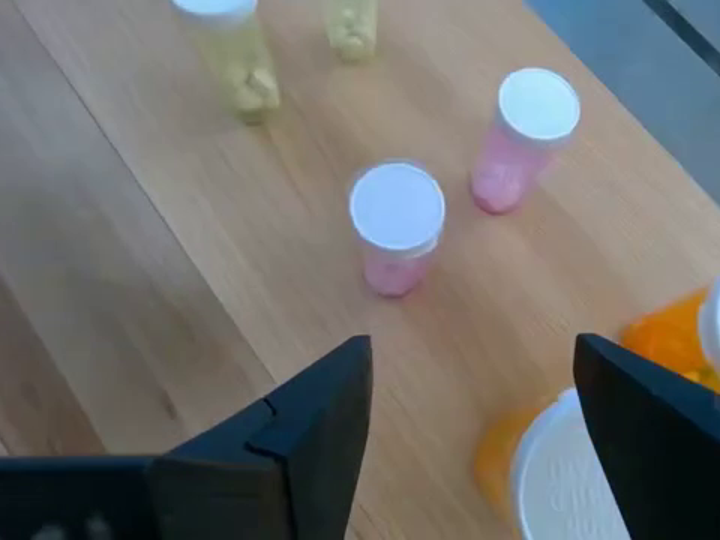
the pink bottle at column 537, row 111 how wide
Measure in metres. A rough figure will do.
0.02 m, roughly.

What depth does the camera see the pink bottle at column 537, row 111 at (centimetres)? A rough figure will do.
It's 15 cm away.

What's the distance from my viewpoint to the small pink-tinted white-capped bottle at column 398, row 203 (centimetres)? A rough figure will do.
I'd say 13 cm.

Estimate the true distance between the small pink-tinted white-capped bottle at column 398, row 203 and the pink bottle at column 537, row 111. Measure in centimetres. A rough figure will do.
About 5 cm apart.

